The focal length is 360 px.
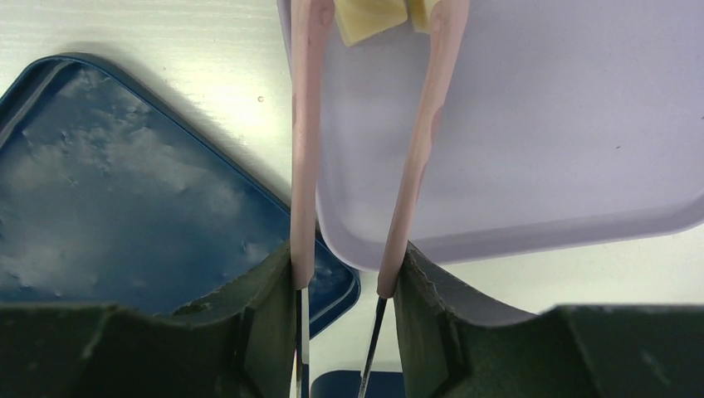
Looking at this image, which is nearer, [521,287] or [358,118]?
[358,118]

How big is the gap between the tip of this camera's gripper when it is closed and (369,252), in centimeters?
5.3

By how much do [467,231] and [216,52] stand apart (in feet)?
0.51

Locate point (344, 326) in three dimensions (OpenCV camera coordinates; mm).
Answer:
(-3, 84, 238)

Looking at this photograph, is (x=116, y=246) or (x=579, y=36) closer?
(x=579, y=36)

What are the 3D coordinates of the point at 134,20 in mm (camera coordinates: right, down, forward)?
(-83, -69, 136)

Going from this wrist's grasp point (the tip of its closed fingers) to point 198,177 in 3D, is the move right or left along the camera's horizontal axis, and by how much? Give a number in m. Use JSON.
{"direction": "left", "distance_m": 0.071}

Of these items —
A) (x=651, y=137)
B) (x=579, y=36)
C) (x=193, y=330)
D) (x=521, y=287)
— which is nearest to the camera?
(x=193, y=330)

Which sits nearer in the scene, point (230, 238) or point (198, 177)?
point (198, 177)

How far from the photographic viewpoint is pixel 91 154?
161 millimetres

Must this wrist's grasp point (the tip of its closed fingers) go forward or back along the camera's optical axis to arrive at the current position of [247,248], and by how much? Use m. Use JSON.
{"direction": "forward", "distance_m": 0.045}

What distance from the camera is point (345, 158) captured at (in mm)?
171

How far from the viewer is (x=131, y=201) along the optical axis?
175mm

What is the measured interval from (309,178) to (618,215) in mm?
191

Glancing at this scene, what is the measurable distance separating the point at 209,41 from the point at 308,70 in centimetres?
6.9

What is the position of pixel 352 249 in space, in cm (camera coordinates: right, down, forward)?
(0.1, 2.7, 19.5)

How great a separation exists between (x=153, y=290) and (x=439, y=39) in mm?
200

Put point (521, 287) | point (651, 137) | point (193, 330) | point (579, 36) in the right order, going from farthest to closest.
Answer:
point (521, 287)
point (651, 137)
point (579, 36)
point (193, 330)

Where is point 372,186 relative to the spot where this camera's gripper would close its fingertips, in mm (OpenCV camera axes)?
(13, -23, 31)

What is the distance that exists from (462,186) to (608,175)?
0.258ft

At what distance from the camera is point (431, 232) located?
200 mm

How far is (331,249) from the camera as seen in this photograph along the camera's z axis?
7.35 inches

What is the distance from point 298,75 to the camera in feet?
0.32

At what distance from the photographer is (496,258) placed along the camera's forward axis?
0.20 meters

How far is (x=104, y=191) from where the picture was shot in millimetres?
171

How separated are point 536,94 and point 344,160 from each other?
0.09 metres

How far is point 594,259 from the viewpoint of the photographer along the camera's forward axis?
0.22 meters
